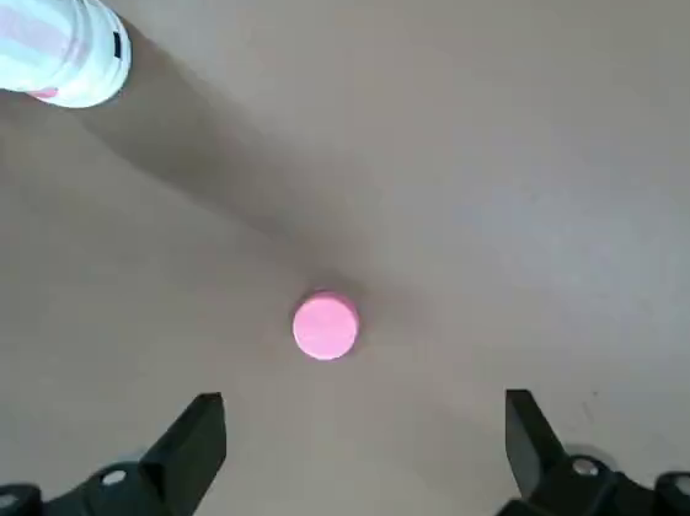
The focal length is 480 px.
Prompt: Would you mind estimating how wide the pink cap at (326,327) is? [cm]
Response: 4.0cm

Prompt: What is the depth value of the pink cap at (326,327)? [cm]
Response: 29.0cm

